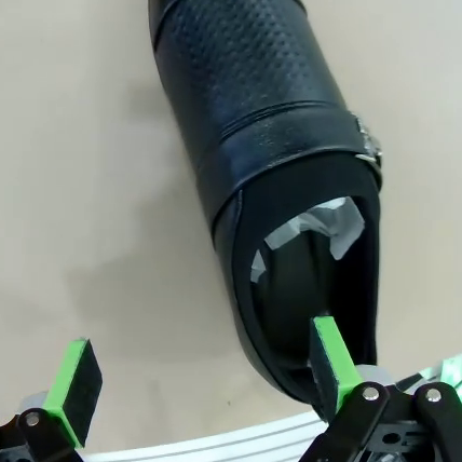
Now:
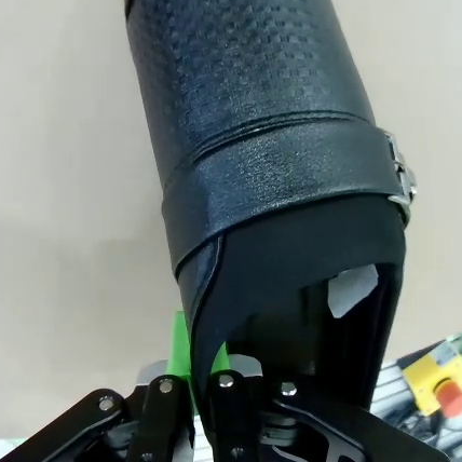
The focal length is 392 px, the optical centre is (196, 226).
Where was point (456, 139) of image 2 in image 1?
[438, 174]
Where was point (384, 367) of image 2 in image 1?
hidden
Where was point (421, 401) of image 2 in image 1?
hidden
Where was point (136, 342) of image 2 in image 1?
[128, 356]
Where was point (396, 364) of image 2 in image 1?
hidden
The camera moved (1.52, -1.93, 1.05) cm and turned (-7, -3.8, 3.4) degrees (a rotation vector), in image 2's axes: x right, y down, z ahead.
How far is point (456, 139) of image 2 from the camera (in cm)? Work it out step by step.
Match in image 1: (438, 174)
Lens distortion: too large to triangulate
Estimated depth ≈ 20.7 cm
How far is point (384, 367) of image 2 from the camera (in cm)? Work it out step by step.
Match in image 1: hidden, so can't triangulate
Estimated depth ≈ 44.4 cm
